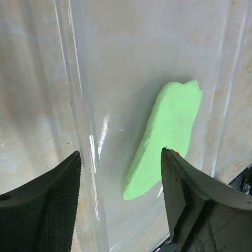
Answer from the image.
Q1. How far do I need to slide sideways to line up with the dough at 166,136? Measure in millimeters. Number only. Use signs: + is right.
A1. 48

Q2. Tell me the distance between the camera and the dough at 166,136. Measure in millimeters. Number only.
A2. 261

